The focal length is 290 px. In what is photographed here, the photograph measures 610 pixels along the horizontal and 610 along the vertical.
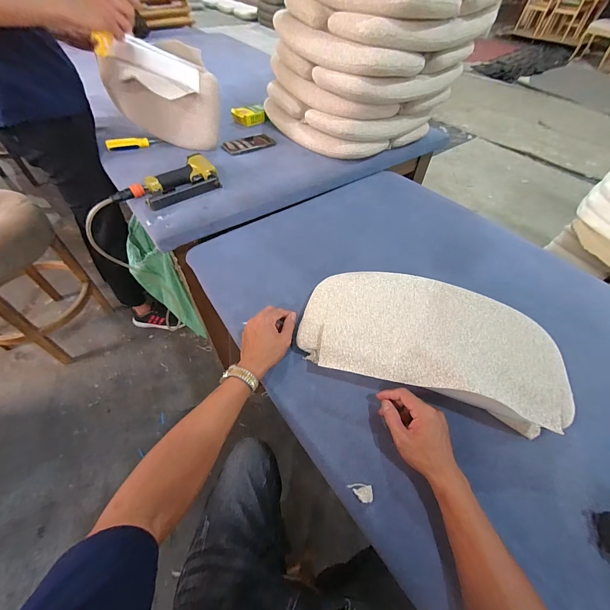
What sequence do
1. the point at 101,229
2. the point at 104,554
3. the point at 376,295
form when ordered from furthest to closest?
1. the point at 101,229
2. the point at 376,295
3. the point at 104,554

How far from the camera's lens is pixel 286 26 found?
839mm

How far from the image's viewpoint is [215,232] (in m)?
0.715

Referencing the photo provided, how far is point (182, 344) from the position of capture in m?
1.399

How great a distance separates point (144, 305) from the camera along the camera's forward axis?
54.33 inches

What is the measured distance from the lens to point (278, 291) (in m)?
0.615

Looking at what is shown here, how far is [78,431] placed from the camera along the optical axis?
1.136 m

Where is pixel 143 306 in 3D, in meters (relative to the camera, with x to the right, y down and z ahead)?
(-0.755, 0.010, 1.378)

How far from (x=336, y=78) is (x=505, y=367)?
2.519ft

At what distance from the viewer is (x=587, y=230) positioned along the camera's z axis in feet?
3.166

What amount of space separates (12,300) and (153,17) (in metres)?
1.841

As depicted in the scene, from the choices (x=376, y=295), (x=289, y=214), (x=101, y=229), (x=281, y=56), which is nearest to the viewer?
(x=376, y=295)

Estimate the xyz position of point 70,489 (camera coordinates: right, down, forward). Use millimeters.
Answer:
(-836, 663, 1029)

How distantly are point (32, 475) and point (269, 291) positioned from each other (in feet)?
3.904

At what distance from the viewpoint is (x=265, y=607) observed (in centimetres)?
44.0

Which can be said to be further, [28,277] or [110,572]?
[28,277]

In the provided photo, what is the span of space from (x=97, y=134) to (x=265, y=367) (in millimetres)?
992

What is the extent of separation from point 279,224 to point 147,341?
3.408ft

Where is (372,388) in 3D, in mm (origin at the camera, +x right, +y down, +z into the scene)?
(114, 142, 481)

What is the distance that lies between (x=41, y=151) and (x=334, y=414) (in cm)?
103.2

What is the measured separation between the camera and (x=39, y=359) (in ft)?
4.429

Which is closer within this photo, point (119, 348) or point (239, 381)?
point (239, 381)
